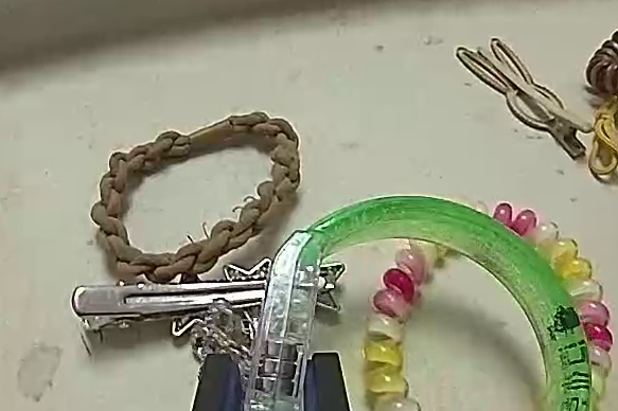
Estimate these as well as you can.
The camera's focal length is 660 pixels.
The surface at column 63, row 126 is 0.000 m above the table.
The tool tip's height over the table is 0.020 m.
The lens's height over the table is 0.147 m.
